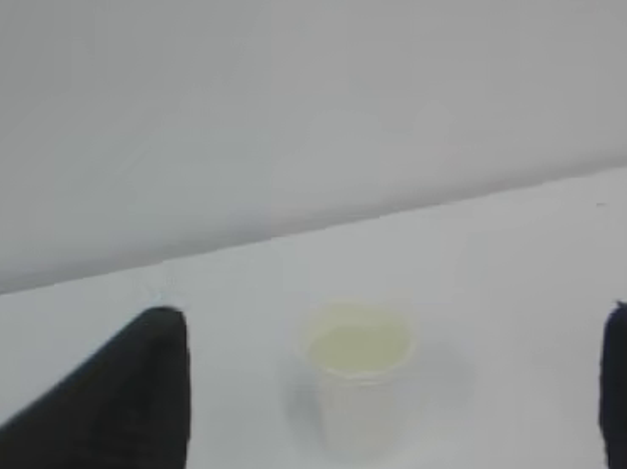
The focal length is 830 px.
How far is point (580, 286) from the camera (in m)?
0.673
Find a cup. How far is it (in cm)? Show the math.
Pixel: (358, 346)
Opposite edges: (360, 305), (360, 461)
Size in the image = 461 - 305 = 156 px
Real size ≈ 9.7 cm
Distance = focal length × real size / size in the image = 830 × 9.7 / 156 = 51.6 cm
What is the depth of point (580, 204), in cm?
78.0
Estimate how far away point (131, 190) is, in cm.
71.9
